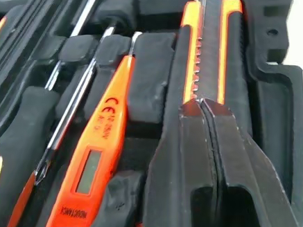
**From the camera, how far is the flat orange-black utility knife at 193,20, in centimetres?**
I'd estimate 11.9 centimetres.

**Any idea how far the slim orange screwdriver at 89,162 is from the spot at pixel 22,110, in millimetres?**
It comes to 48 millimetres.

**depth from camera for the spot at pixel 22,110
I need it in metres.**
Its depth is about 0.132 metres.

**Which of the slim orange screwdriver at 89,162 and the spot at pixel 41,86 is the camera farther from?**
The spot at pixel 41,86 is more distant.

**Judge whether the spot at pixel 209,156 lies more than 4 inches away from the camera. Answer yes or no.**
no

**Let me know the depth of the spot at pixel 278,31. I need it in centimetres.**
Estimated at 11.0 centimetres.

